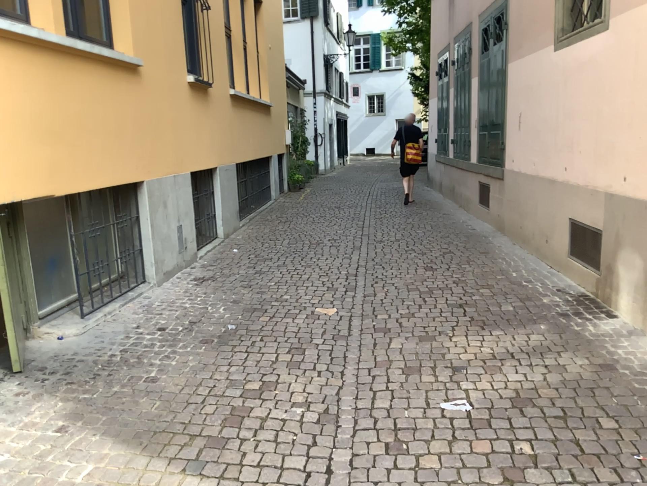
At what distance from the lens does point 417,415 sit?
2.82 meters

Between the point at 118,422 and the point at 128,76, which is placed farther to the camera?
the point at 128,76

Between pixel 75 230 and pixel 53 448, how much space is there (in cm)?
197

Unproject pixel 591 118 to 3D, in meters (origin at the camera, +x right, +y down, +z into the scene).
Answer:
(2.24, -1.02, 4.40)

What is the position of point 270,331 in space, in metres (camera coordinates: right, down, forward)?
(-0.36, 0.67, 4.05)

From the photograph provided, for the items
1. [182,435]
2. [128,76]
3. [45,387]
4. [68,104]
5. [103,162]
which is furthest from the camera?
[128,76]

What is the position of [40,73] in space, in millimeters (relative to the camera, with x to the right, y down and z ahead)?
(-1825, -1114, 3520)

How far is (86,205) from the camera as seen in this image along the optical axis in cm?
421

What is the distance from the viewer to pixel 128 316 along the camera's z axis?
4.36 m

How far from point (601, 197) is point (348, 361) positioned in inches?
96.9

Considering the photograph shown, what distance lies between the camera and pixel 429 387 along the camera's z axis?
3.10 metres

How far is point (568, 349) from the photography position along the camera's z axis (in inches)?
136

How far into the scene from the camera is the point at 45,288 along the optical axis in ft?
13.3

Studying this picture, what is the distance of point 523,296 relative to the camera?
4582 mm

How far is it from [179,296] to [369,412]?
2.57 m

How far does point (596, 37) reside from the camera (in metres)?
4.27

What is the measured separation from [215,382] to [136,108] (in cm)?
275

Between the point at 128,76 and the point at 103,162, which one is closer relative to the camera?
the point at 103,162

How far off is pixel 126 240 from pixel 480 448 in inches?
139

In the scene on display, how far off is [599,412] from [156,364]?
2593mm

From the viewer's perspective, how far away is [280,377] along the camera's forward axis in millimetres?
3307

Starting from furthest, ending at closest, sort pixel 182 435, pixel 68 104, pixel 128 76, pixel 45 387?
pixel 128 76, pixel 68 104, pixel 45 387, pixel 182 435
